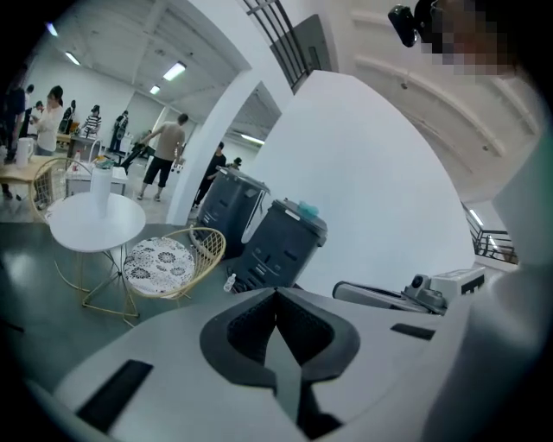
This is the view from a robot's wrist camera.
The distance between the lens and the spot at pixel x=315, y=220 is 43.6 inches.
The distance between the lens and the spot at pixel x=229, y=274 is 51.3 inches.
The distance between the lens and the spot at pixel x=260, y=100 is 86.4 inches.
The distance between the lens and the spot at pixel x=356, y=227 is 58.1 inches.
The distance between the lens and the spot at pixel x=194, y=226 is 61.8 inches.
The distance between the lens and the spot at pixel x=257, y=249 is 46.5 inches.
